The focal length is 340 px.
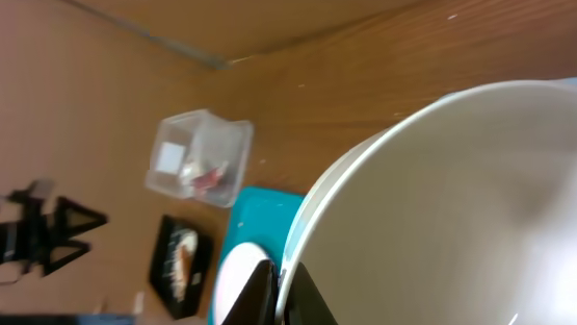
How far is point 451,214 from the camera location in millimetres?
124

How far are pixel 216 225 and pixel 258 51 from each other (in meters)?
0.394

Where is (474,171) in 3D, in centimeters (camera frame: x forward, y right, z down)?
(11.7, 6.4, 0.3)

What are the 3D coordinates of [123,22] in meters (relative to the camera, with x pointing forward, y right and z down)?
(0.850, -0.428, -0.362)

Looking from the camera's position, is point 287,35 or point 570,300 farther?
point 287,35

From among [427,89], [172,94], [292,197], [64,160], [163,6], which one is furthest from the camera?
[172,94]

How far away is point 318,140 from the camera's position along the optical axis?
0.528m

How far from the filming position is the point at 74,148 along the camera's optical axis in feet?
2.849

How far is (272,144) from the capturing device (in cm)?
63.2

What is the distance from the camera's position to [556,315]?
0.122 meters

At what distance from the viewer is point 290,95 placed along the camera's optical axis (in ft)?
2.058

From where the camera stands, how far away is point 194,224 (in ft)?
2.720

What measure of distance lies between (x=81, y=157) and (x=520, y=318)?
3.241 feet

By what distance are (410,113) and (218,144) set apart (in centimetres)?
42.7

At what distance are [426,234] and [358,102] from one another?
0.377m

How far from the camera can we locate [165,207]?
40.06 inches

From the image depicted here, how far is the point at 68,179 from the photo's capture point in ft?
2.848

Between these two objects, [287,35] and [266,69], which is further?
[266,69]

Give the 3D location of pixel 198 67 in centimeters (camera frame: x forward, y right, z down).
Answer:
(102.8, -27.9, -29.4)

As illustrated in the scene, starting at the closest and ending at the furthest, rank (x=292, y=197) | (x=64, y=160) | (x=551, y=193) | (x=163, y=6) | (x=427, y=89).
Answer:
1. (x=551, y=193)
2. (x=427, y=89)
3. (x=292, y=197)
4. (x=163, y=6)
5. (x=64, y=160)

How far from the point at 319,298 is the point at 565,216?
101mm

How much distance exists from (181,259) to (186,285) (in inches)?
4.12

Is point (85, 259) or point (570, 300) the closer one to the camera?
point (570, 300)
